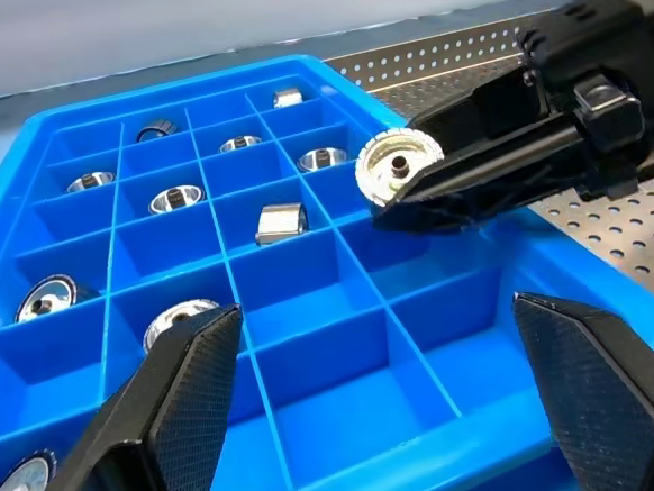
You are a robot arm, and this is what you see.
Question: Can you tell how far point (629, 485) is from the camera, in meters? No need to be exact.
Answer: 0.06m

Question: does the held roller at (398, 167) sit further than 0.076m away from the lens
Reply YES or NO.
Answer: YES

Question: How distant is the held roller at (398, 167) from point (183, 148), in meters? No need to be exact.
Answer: 0.18m

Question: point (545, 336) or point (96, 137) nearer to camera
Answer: point (545, 336)

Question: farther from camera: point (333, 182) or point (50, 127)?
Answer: point (50, 127)

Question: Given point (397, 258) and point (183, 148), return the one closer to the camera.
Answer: point (397, 258)

